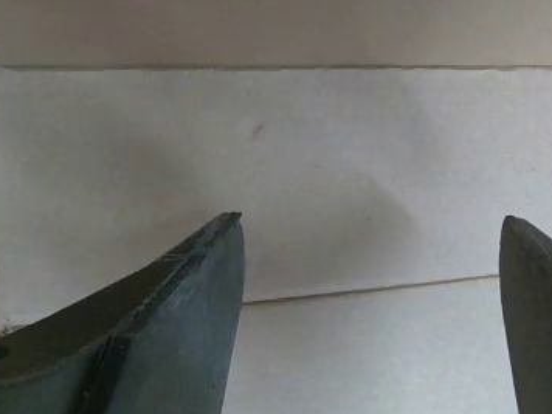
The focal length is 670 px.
**Need depth of the spot at pixel [42, 365] from the camera. (Unit: centimeters) Answer in JSON.**
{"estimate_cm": 7.5}

**Camera-to-spot at pixel [3, 213] range? (Unit: centimeters) Answer in JSON.**
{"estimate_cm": 16.7}

**Say the depth of the spot at pixel [110, 155]. (Unit: centimeters) Answer in JSON.**
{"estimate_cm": 16.8}

**What distance separates the spot at pixel [293, 45] from the spot at pixel [343, 180]? (Unit: centimeters) Answer in JSON.**
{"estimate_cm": 4.2}

**Say which is nearer to the lens: the spot at pixel [343, 180] or the spot at pixel [293, 45]. Answer in JSON.**
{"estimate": "spot at pixel [293, 45]"}

**Can you tell how far the spot at pixel [8, 82] is from the camera? (Unit: centimeters) Answer in JSON.**
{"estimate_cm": 16.2}

**Judging from the image, how far is the spot at pixel [42, 365] from the spot at pixel [3, 213]? (Unit: centimeters) Answer in JSON.**
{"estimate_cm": 10.1}

